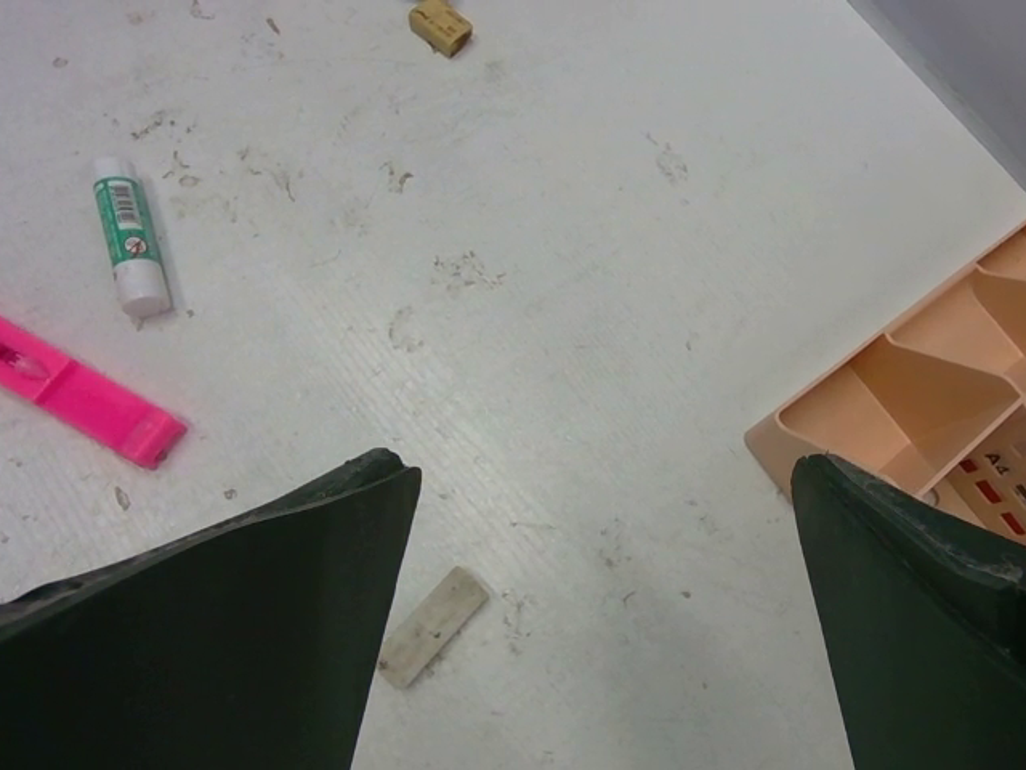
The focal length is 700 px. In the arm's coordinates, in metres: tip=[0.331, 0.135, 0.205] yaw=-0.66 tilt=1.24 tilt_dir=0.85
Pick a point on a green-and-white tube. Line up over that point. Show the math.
Green-and-white tube: pixel (127, 220)
Spot straight below the gripper: (528, 568)
Error right in the image ~ -0.202 m
Error up in the image ~ 0.154 m
Image right, in the arm's axes = (cos(yaw), sin(yaw)) = (cos(-0.66), sin(-0.66)) = (0.790, -0.613)
Image up, in the arm's axes = (-sin(yaw), cos(yaw)) = (0.613, 0.790)
Move = error right * image right + error up * image up = -0.202 * (0.790, -0.613) + 0.154 * (0.613, 0.790) = (-0.065, 0.245) m
New position = tip + move = (0.331, 0.135) + (-0.065, 0.245) = (0.266, 0.380) m
Length of the move = sqrt((-0.065)**2 + 0.245**2) = 0.253 m
Lined up before the move (within 0.02 m)? 0.253 >= 0.02, so no
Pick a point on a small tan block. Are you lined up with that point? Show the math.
Small tan block: pixel (438, 32)
Spot straight below the gripper: (528, 568)
Error right in the image ~ -0.071 m
Error up in the image ~ 0.305 m
Image right, in the arm's axes = (cos(yaw), sin(yaw)) = (cos(-0.66), sin(-0.66)) = (0.790, -0.613)
Image up, in the arm's axes = (-sin(yaw), cos(yaw)) = (0.613, 0.790)
Move = error right * image right + error up * image up = -0.071 * (0.790, -0.613) + 0.305 * (0.613, 0.790) = (0.131, 0.284) m
New position = tip + move = (0.331, 0.135) + (0.131, 0.284) = (0.462, 0.419) m
Length of the move = sqrt(0.131**2 + 0.284**2) = 0.313 m
Lined up (within 0.02 m)? 0.313 >= 0.02, so no
